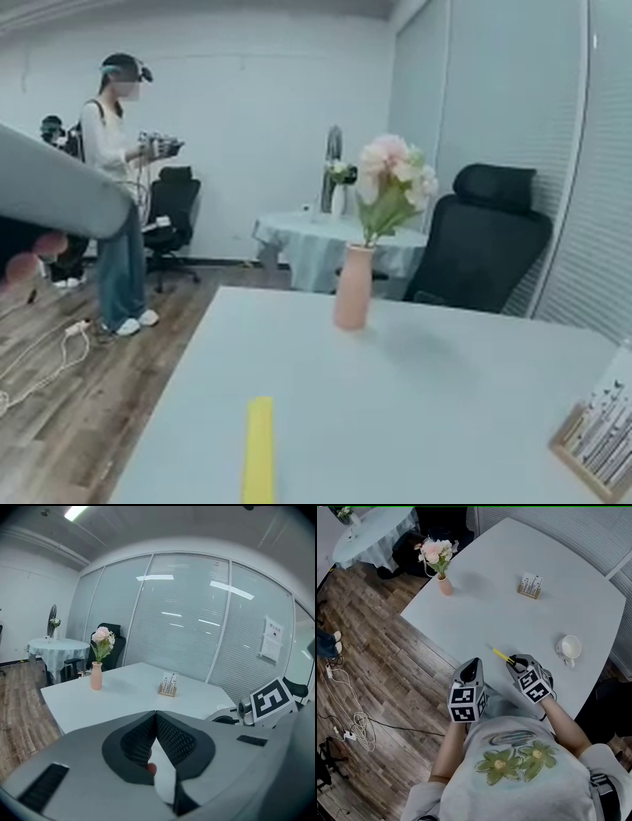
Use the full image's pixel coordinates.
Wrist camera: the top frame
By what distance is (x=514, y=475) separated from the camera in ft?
0.812

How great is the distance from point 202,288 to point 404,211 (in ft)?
9.410

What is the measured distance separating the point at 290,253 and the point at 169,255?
232.0 centimetres

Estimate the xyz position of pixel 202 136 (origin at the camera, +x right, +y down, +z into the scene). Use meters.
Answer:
(-1.172, -1.303, 3.400)

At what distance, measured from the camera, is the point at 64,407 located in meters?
1.135

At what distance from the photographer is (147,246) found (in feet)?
9.339

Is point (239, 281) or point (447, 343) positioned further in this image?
point (239, 281)

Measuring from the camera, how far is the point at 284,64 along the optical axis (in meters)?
3.318

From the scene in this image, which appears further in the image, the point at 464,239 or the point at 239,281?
the point at 239,281

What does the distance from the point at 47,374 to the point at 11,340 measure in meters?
0.699

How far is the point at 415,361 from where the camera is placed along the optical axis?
0.452m

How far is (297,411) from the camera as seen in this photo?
0.303m

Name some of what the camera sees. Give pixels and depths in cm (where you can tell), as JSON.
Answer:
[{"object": "yellow utility knife", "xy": [259, 453], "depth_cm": 11.6}, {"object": "person", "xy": [106, 138]}]

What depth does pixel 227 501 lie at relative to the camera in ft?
0.595

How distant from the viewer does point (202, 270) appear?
357.5 centimetres

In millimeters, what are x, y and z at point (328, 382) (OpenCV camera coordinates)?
(19, 156, 366)

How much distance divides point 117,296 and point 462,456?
2255 millimetres

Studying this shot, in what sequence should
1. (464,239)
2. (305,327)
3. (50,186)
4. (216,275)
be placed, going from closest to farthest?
(50,186)
(305,327)
(464,239)
(216,275)
